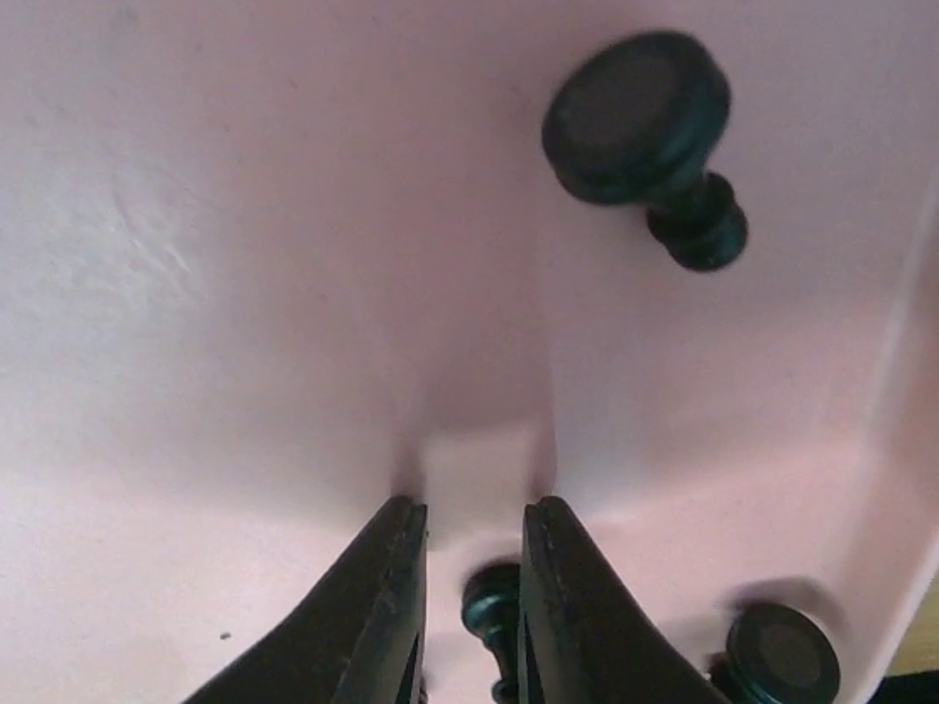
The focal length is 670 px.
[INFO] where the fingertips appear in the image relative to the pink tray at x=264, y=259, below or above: below
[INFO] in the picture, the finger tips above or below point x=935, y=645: above
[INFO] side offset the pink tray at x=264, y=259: 2.3 cm to the left
